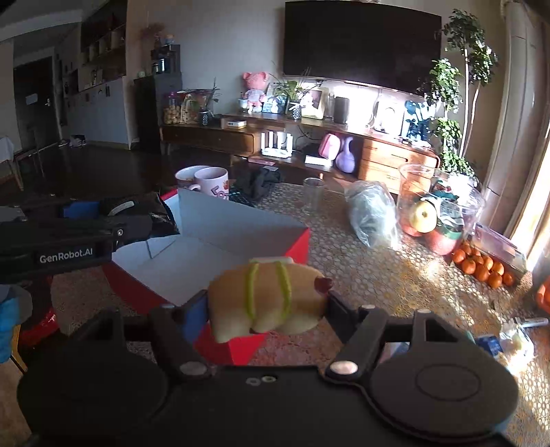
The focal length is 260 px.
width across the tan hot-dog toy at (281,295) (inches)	1.5
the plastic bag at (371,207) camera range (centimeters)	50.9
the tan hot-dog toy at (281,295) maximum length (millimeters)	62
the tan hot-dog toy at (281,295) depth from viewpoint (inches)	4.8
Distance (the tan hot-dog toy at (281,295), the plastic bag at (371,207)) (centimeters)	44.7
